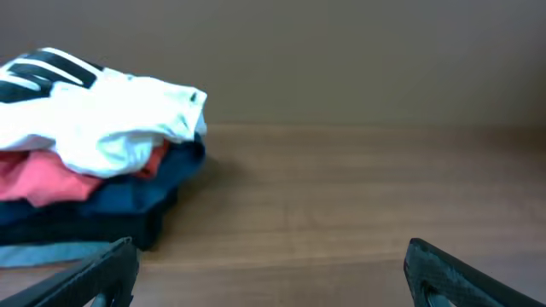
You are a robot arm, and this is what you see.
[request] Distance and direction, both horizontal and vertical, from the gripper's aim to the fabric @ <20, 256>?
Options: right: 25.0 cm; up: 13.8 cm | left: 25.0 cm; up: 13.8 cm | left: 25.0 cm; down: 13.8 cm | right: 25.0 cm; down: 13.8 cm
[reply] left: 25.0 cm; down: 13.8 cm
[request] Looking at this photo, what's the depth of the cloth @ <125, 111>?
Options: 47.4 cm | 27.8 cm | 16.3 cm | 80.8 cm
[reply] 27.8 cm
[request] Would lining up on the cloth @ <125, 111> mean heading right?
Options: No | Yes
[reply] No
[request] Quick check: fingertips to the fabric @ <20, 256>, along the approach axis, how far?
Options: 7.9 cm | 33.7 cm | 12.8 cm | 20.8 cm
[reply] 12.8 cm
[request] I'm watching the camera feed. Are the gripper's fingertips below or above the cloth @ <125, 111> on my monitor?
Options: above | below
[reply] below
